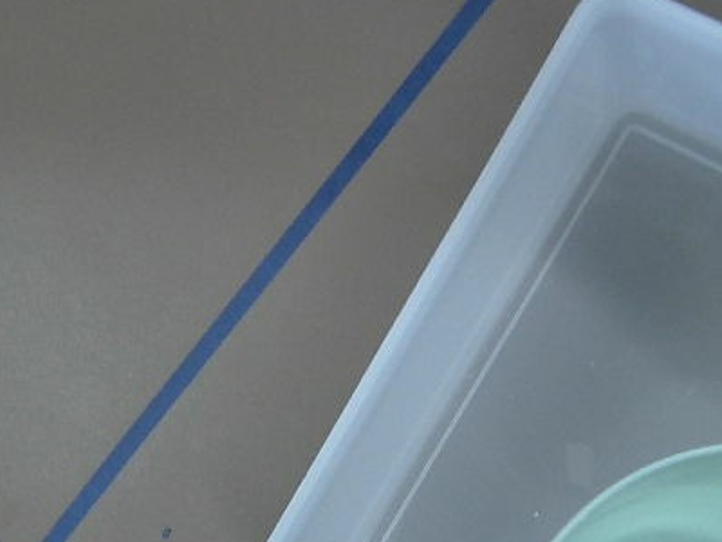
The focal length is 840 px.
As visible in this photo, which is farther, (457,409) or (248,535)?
(248,535)

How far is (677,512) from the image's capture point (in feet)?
0.67

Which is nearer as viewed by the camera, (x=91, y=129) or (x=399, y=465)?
(x=399, y=465)

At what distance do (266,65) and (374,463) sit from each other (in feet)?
0.64

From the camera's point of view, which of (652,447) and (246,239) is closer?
(652,447)

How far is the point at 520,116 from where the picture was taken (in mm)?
261

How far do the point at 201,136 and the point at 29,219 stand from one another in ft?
0.34

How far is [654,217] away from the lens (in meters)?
0.34

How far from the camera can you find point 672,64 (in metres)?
0.28

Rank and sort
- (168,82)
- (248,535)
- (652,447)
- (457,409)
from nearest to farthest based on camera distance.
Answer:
(652,447) → (457,409) → (248,535) → (168,82)

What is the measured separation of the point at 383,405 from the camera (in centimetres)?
28.7

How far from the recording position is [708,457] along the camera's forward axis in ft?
0.59

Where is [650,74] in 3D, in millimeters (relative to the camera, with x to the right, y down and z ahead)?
(106, -72, 306)

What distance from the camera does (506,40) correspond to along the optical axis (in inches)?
14.50

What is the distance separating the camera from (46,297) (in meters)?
0.43

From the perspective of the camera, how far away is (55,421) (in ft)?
1.40

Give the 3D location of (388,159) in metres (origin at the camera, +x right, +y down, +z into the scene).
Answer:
(0.013, -0.050, 0.381)

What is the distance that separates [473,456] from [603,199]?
0.12 metres

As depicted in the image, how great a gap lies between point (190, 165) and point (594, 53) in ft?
0.69

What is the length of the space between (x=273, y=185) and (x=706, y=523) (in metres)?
0.25

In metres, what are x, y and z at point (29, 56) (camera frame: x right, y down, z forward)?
(-0.170, -0.110, 0.452)

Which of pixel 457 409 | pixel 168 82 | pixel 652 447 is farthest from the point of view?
pixel 168 82
